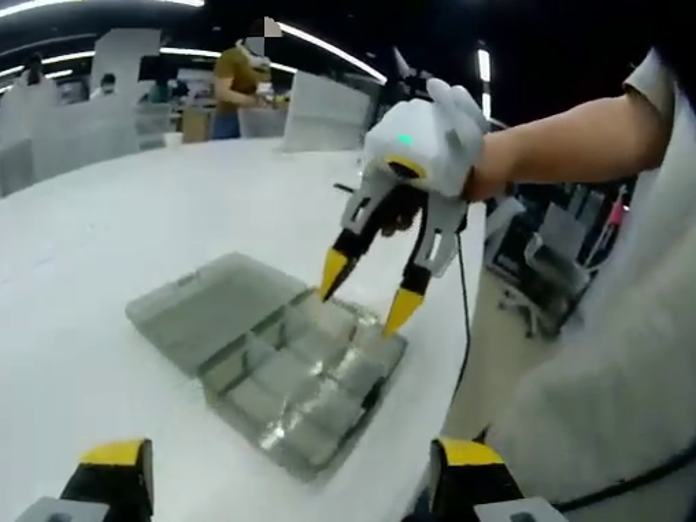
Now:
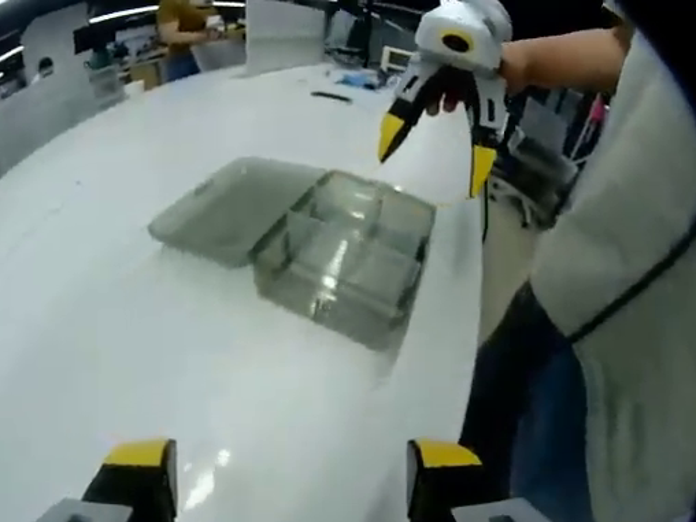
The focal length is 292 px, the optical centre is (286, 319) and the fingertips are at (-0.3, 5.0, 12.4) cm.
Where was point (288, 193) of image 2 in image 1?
[262, 305]
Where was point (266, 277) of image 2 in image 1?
[212, 395]
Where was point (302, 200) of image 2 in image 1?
[270, 318]
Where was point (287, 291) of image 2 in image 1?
[227, 414]
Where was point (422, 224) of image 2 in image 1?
[391, 355]
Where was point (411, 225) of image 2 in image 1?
[379, 356]
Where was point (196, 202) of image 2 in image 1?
[176, 293]
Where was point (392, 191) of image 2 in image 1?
[366, 319]
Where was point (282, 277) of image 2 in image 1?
[222, 402]
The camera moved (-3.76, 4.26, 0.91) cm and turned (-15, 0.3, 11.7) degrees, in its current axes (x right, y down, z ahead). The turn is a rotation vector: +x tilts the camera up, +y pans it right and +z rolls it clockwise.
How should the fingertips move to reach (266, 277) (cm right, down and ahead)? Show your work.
In image 1: (212, 395)
Lens distortion: too large to triangulate
Depth by eye ≈ 20.9 cm
Right of the camera = (x - centre x) × depth / focal length = (266 - 286) × 20.9 / 292 = -1.4 cm
Down from the camera = (y - centre y) × depth / focal length = (277 - 319) × 20.9 / 292 = -3.0 cm
From the fingertips = (right, down, depth) - fingertips = (-1.4, -3.0, 20.9) - (-0.3, 5.0, 12.4) = (-1.1, -8.0, 8.5) cm
Between the fingers? no
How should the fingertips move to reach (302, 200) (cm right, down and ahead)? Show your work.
In image 1: (270, 318)
Lens distortion: too large to triangulate
Depth by eye ≈ 24.5 cm
Right of the camera ≈ 1.4 cm
Down from the camera ≈ -10.6 cm
From the fingertips = (right, down, depth) - fingertips = (1.4, -10.6, 24.5) - (-0.3, 5.0, 12.4) = (1.7, -15.6, 12.1) cm
Between the fingers? no
